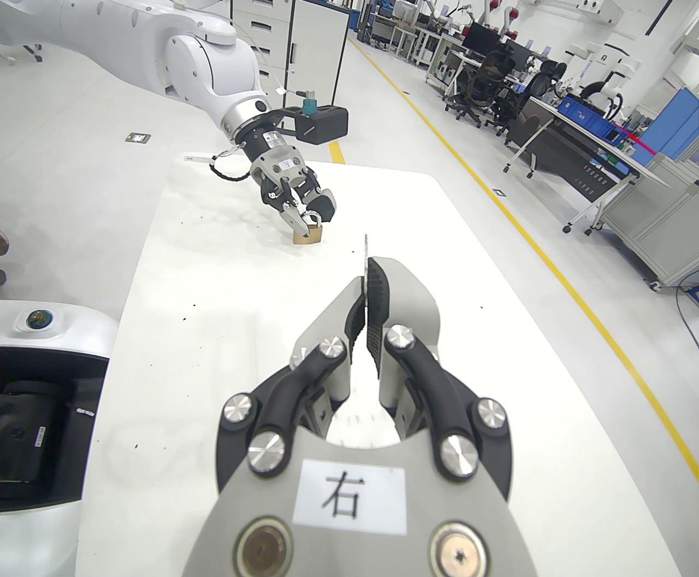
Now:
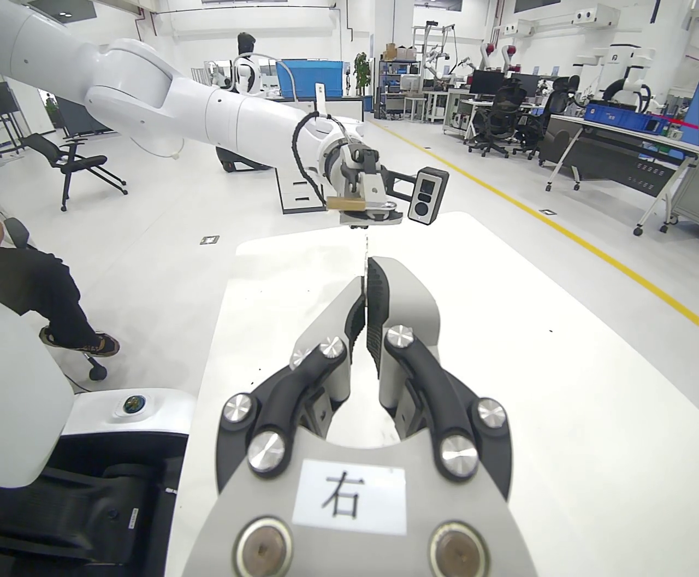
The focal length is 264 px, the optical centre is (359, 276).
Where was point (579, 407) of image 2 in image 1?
[490, 376]
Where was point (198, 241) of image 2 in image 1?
[124, 137]
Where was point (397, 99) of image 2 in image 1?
[386, 26]
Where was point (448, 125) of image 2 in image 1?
[432, 74]
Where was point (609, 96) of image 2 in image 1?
[586, 95]
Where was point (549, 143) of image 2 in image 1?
[519, 125]
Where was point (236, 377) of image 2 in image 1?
[168, 311]
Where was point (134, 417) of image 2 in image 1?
[39, 333]
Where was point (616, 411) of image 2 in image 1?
[519, 383]
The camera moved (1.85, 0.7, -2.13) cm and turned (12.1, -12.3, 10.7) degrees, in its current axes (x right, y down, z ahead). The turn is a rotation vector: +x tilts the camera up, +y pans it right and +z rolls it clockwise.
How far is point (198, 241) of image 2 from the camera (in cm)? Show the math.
Match in image 1: (124, 137)
Lens distortion: too large to triangulate
Estimated depth ≈ 210.7 cm
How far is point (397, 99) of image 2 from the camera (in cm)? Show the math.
Match in image 1: (386, 26)
Lens distortion: too large to triangulate
Estimated depth ≈ 561.1 cm
